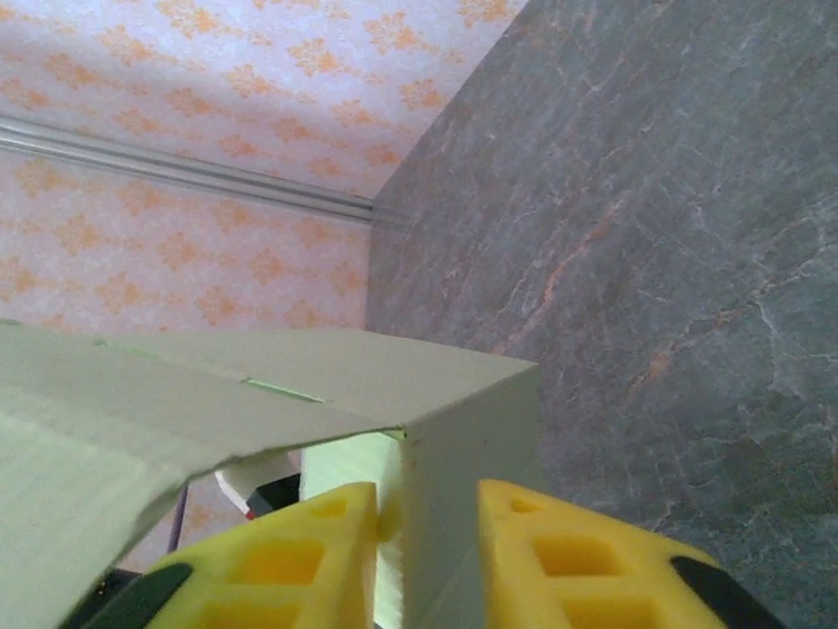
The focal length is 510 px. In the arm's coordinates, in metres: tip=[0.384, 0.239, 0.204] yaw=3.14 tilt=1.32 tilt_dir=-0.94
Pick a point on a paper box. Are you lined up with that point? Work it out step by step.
Paper box: pixel (262, 395)
Going straight down, the gripper lands: right of the image
Error right in the image ≈ -0.008 m
Error up in the image ≈ 0.019 m
Image right, in the arm's axes = (cos(yaw), sin(yaw)) = (cos(3.14), sin(3.14)) = (-1.000, 0.002)
Image up, in the arm's axes = (-sin(yaw), cos(yaw)) = (-0.002, -1.000)
Move = error right * image right + error up * image up = -0.008 * (-1.000, 0.002) + 0.019 * (-0.002, -1.000) = (0.008, -0.019) m
New position = tip + move = (0.384, 0.239) + (0.008, -0.019) = (0.392, 0.220) m
Distance to move = sqrt(0.008^2 + (-0.019)^2) = 0.021 m
Lined up (within 0.02 m)? 0.021 >= 0.02, so no
